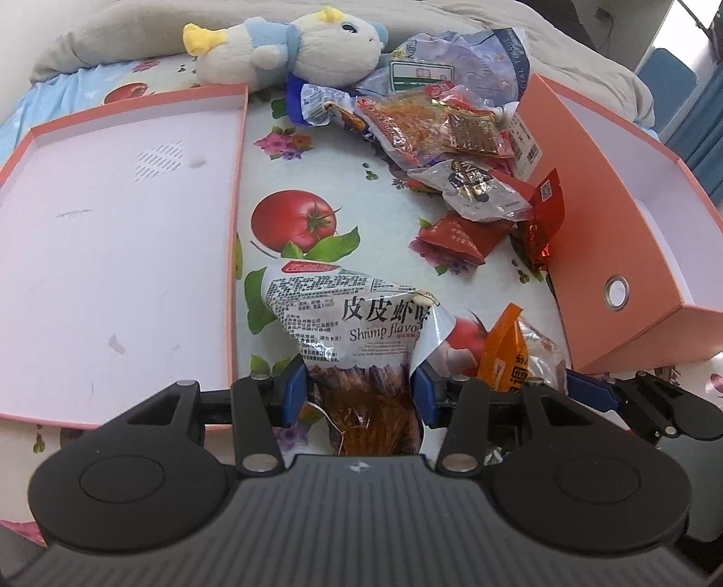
- For this image, is the camera closer to the plush toy located at <294, 50> or not, when compared with the shallow pink tray located at <113, 226>?
- No
- For this image, is the camera closer to the spot at pixel <416, 211> or not, when compared with the shrimp-flavour snack packet located at <357, 316>?
- No
- For this image, is the camera closer to the dark red packet located at <457, 235> or not, when compared with the spot at pixel <140, 84>?
- Yes
- For this image, is the camera closer to the spot at pixel <345, 246> or not, when compared with the spot at pixel <619, 139>?
- Yes
- Measure the straight-line distance from the shallow pink tray located at <113, 226> to the dark red packet located at <457, 235>. Use mm.
- 286 millimetres
